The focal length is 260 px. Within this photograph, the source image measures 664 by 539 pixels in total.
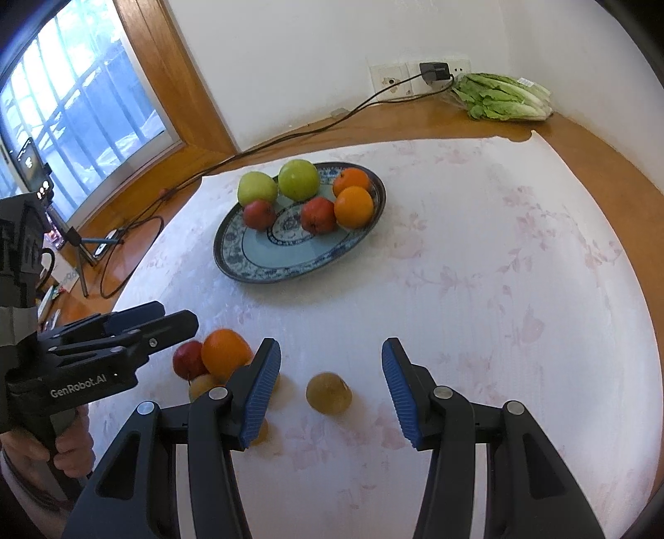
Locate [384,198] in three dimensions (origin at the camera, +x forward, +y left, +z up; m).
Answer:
(0.208, -0.044, 0.069)

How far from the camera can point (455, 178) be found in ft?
0.764

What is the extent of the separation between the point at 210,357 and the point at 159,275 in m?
0.201

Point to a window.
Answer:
(62, 104)

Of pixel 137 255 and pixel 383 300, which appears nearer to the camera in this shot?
pixel 383 300

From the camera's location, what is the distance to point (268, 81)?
39.6cm

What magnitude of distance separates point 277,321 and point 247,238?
11.1cm

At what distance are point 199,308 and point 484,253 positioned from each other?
0.821ft

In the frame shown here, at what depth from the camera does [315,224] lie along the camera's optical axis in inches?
8.14

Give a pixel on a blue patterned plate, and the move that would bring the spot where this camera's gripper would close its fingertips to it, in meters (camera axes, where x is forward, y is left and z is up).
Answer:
(257, 257), offset (0.100, 0.071, 0.056)

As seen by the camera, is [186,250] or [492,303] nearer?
[492,303]

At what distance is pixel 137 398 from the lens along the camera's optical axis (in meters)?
0.169

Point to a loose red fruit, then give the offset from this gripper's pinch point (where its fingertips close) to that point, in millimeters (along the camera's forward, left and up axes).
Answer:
(188, 359), offset (24, 103, -20)

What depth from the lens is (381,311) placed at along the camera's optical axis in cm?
16.8

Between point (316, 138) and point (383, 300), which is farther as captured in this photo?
point (316, 138)

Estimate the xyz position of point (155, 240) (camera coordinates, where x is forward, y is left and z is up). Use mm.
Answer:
(342, 290, 63)

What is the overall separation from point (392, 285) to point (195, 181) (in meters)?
0.504

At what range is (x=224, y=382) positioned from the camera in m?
0.154

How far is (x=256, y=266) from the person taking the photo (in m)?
0.220

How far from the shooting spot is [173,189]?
47.3cm
